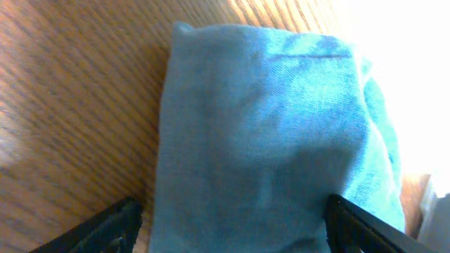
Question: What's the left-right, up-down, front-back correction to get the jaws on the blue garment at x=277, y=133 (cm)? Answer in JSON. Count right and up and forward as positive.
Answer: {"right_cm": 2.1, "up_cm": 2.9, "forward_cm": 1.1}

